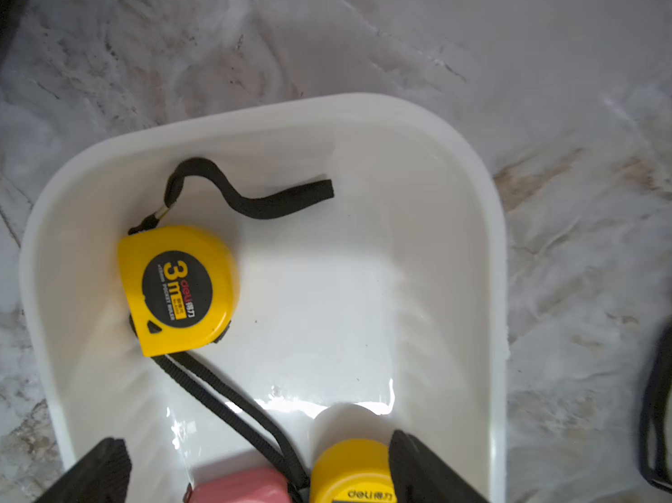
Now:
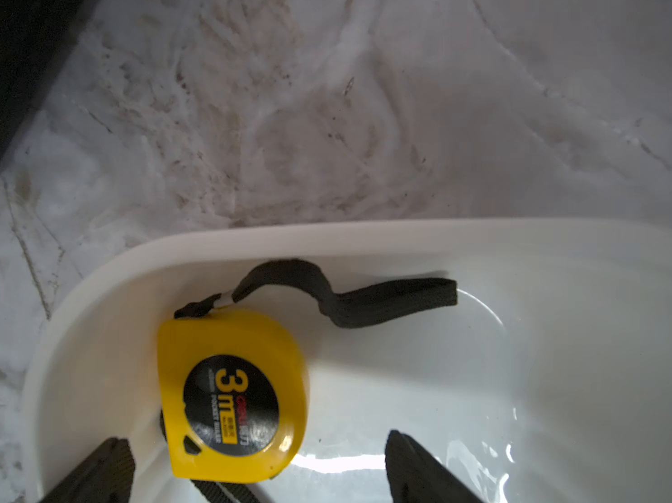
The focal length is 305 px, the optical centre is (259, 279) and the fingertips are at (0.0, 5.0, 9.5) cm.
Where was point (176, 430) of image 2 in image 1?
[141, 318]
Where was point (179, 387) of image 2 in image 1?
[138, 284]
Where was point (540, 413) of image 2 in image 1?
[401, 266]
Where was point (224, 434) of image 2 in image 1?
[176, 312]
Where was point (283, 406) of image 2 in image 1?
[215, 282]
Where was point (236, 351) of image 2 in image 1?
[176, 247]
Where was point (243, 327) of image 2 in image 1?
[179, 229]
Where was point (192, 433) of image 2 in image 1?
[153, 317]
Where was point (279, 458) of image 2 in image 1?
[218, 321]
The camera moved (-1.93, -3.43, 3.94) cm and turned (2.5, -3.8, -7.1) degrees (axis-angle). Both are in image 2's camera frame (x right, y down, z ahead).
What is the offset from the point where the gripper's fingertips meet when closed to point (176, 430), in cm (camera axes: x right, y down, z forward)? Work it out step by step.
Match in image 1: (141, 318)
Lens distortion: small
Corrected for the turn = (141, 318) rotated by (-2.5, 3.8, 7.1) degrees = (158, 317)
Shift in y = 317 - 430 = -113 px
Pixels from centre = 317 - 279 = 38 px
Depth = (focal length · move down - pixels from centre · move ahead) / shift = (305 · (-3.43) - 38 · 3.94) / (-113) = (-1046.15 - 149.72) / (-113) = -1195.87 / (-113) = 10.6 cm
Right of the camera ≈ -2.9 cm
Down from the camera ≈ 4.9 cm
From the fingertips = (right, down, depth) - fingertips = (-2.9, 4.9, 10.6) - (0.0, 5.0, 9.5) = (-2.9, -0.1, 1.1) cm
If I closed now, would that point be between the fingertips? maybe
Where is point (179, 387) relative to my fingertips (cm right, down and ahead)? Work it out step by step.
Match in image 1: (138, 284)
Lens distortion: small
Corrected for the turn = (138, 284) rotated by (-2.5, 3.8, 7.1) degrees = (160, 284)
Shift in y = 284 - 387 = -103 px
Pixels from centre = 284 - 279 = 5 px
Depth = (focal length · move down - pixels from centre · move ahead) / shift = (305 · (-3.43) - 5 · 3.94) / (-103) = (-1046.15 - 19.7) / (-103) = -1065.85 / (-103) = 10.3 cm
Right of the camera ≈ -2.7 cm
Down from the camera ≈ 3.4 cm
From the fingertips = (right, down, depth) - fingertips = (-2.7, 3.4, 10.3) - (0.0, 5.0, 9.5) = (-2.7, -1.6, 0.8) cm
If I closed now, would that point be between the fingertips? no
